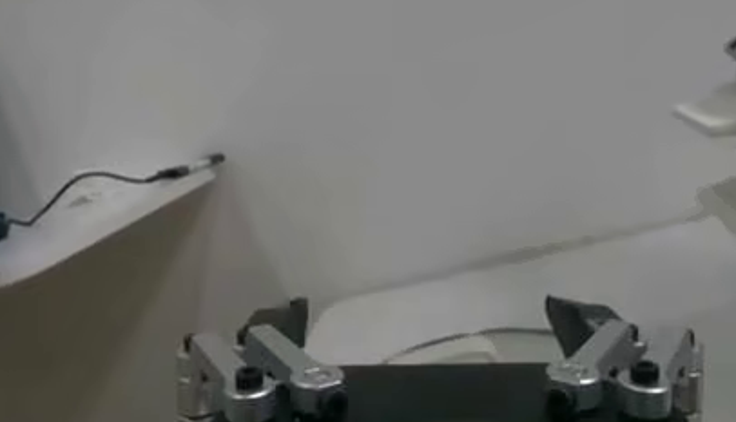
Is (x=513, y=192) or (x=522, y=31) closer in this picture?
(x=522, y=31)

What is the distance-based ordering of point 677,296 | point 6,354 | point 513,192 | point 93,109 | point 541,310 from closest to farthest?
1. point 677,296
2. point 541,310
3. point 513,192
4. point 93,109
5. point 6,354

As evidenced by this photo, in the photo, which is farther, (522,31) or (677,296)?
(522,31)

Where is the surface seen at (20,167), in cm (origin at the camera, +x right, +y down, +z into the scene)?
(-45.8, -5.8, 80.2)

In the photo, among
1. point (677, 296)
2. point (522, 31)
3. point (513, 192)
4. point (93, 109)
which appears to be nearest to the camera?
point (677, 296)

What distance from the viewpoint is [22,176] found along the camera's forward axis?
31.70 inches

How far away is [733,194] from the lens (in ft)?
1.152

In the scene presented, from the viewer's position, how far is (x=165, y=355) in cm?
84.0

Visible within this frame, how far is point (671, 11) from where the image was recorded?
606 millimetres

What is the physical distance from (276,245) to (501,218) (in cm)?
28.4

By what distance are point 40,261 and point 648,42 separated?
61.5 cm

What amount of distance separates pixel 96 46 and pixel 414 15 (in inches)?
15.51

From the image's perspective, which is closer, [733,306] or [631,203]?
[733,306]

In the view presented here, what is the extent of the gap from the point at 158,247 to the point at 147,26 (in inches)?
11.06

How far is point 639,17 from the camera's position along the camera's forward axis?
0.613m

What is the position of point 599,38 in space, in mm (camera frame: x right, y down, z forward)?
(254, -188, 628)

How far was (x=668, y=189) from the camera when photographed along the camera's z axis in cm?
66.5

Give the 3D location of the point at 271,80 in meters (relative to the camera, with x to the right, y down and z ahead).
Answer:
(-0.115, -0.156, 0.708)

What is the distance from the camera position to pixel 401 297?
2.336 ft

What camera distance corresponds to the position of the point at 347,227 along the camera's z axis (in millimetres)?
746

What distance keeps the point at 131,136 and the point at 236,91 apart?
154mm

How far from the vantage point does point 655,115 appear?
25.29 inches

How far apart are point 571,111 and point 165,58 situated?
1.595 feet
